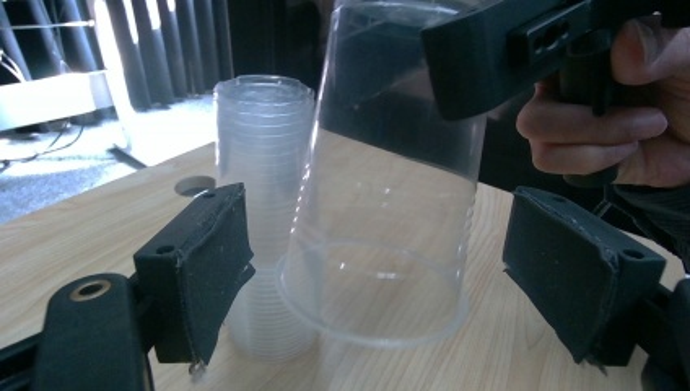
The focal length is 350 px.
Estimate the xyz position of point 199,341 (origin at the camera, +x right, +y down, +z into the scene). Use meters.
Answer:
(-0.034, 0.034, 0.082)

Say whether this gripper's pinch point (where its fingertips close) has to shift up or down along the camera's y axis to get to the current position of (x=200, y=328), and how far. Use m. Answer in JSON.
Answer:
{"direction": "down", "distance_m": 0.024}

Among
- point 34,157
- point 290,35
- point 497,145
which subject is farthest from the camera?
point 34,157

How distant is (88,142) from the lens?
5.688 feet

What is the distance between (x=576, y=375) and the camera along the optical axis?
0.262 meters

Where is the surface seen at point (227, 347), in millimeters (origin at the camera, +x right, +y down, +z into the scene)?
(-87, 112, 259)

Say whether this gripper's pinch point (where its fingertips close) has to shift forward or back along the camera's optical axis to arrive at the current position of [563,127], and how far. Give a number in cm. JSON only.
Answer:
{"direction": "forward", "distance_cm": 4.7}

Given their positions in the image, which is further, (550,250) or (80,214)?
(80,214)

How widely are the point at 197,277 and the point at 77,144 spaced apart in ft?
6.863

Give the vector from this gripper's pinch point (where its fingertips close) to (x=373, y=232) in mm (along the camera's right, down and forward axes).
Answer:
(-2, 1, -26)

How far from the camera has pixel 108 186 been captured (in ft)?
1.373

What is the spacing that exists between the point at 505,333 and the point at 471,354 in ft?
0.133

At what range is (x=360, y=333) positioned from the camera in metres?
0.089

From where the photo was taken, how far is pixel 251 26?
4.356 ft

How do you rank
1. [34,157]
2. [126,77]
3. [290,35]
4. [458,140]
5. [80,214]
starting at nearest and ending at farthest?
[458,140] < [80,214] < [290,35] < [34,157] < [126,77]

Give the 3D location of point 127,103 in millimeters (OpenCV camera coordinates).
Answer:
(-956, -408, 1546)

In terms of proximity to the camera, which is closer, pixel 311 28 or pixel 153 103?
pixel 311 28

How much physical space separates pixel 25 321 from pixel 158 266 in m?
0.286

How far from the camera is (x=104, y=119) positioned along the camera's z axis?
6.376 ft

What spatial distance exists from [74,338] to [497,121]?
127.6 cm

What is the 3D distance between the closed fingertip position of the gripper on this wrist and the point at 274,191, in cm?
8.6

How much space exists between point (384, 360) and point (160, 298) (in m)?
0.219

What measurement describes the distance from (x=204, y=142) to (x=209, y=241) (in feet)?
6.254

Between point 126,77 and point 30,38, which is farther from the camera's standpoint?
point 126,77

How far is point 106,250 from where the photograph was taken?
333mm

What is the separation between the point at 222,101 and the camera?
17.2 centimetres

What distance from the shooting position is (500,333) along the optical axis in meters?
0.288
